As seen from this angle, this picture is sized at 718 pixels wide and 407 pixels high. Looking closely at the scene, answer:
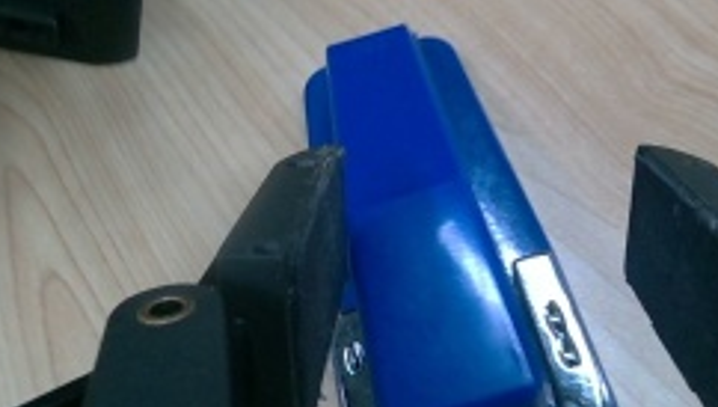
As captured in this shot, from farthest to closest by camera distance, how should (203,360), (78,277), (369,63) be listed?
(78,277) → (369,63) → (203,360)

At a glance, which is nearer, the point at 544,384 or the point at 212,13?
the point at 544,384

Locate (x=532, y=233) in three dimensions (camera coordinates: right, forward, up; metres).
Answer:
(0.041, 0.149, -0.007)

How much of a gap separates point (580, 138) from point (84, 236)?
0.148 meters

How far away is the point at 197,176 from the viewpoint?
0.204 metres

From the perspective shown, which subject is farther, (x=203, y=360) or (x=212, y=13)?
(x=212, y=13)

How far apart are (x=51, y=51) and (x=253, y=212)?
5.30 inches

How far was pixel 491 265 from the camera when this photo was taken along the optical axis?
11.3cm

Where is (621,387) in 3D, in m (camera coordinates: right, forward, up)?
(0.059, 0.140, -0.041)

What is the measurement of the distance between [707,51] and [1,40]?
20.0cm

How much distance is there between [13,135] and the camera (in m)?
0.235

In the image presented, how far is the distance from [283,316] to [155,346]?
1.3 centimetres

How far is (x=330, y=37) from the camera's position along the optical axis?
8.80 inches

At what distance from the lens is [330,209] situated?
93 millimetres

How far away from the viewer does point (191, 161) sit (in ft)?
0.682

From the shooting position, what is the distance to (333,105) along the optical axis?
0.524 ft

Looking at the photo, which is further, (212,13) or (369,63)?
(212,13)

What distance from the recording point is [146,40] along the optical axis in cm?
24.6

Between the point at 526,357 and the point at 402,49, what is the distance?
89mm

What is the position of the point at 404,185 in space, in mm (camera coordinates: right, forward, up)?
(10, 130, 4)

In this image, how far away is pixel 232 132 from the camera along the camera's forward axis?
21.0 centimetres

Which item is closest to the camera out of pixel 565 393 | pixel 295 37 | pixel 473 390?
pixel 473 390

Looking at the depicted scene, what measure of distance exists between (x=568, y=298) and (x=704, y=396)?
62 mm
